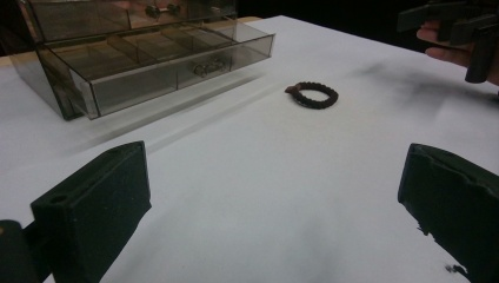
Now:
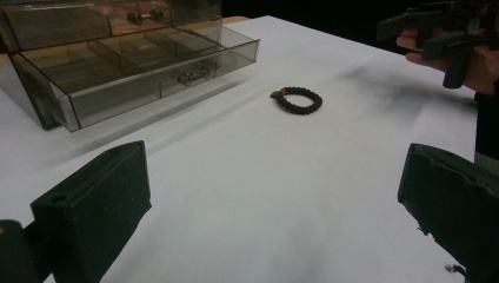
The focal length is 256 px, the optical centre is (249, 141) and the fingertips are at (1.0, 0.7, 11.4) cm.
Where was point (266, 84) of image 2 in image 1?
[281, 79]
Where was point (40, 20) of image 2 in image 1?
[63, 13]
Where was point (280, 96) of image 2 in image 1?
[295, 91]
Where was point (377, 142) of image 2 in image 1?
[395, 135]
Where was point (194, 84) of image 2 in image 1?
[210, 76]
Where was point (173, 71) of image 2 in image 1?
[190, 63]
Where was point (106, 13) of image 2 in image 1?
[125, 7]
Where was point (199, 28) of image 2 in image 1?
[215, 27]
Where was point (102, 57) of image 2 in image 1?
[122, 51]
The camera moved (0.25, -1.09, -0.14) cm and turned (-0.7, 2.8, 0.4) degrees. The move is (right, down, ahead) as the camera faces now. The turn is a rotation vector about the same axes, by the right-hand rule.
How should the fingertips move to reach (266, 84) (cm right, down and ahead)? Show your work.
Match in image 1: (281, 79)
Lens distortion: small
With the camera's turn undone = (281, 79) rotated by (0.7, -2.8, -0.4) degrees = (268, 76)
Disparity in y = 76 - 84 = -8 px, too small to triangulate
Depth ≈ 36.6 cm
Right of the camera = (x - centre x) × depth / focal length = (266 - 249) × 36.6 / 256 = 2.4 cm
Down from the camera = (y - centre y) × depth / focal length = (84 - 141) × 36.6 / 256 = -8.1 cm
Offset = (right, down, depth) - fingertips = (2.4, -8.1, 36.6) - (1.0, 0.7, 11.4) = (1.4, -8.8, 25.2) cm
Between the fingers? no
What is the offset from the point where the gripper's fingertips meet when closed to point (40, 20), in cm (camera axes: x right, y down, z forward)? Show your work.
Match in image 1: (63, 13)
Lens distortion: small
With the camera's turn undone = (63, 13) rotated by (0.7, -2.8, -0.4) degrees = (41, 5)
Disparity in y = 5 - 20 = -15 px
Pixels from centre = 5 - 141 = -136 px
Depth = (focal length × move down - pixels from centre × move ahead) / disparity = (256 × (-1.09) - (-136) × (-0.14)) / (-15) = (-279.04 - 19.04) / (-15) = -298.08 / (-15) = 19.9 cm
Right of the camera ≈ -16.4 cm
Down from the camera ≈ -9.5 cm
Offset = (right, down, depth) - fingertips = (-16.4, -9.5, 19.9) - (1.0, 0.7, 11.4) = (-17.4, -10.2, 8.5) cm
Between the fingers? no
